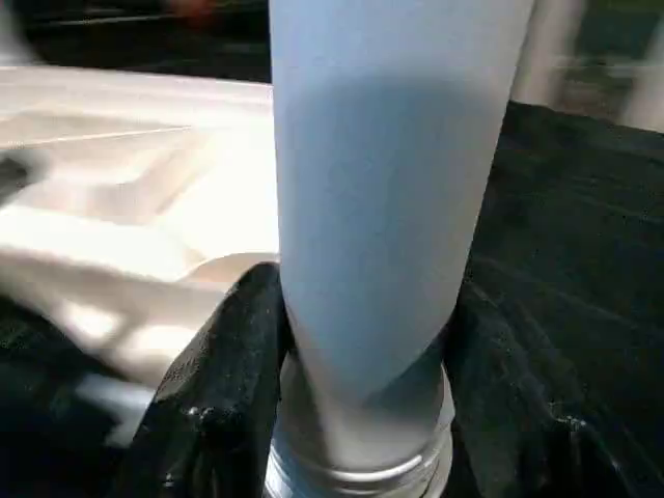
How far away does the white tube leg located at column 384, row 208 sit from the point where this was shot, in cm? 6.6 centimeters
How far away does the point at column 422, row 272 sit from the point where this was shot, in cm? 7.4 centimeters
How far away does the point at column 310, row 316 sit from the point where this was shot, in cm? 8.1 centimeters
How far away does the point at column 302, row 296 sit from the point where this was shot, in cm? 8.0 centimeters
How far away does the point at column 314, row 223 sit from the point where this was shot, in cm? 7.1 centimeters
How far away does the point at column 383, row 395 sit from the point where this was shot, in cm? 8.9 centimeters
